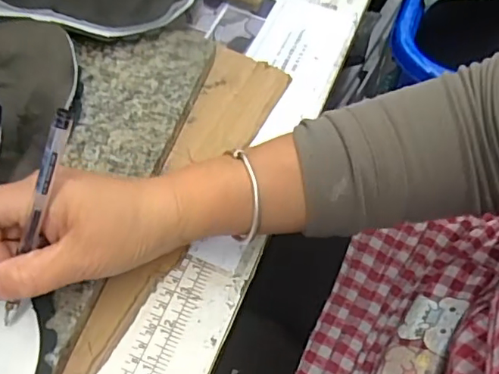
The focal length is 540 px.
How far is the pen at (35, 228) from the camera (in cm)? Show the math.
Edges: (64, 108), (15, 322)
Real size across the line of sight: about 11.8 cm
Size in the image = sqrt((64 - 15)^2 + (322 - 108)^2) = 220 px
Distance = focal length * real size / size in the image = 540 * 11.8 / 220 = 29.0 cm
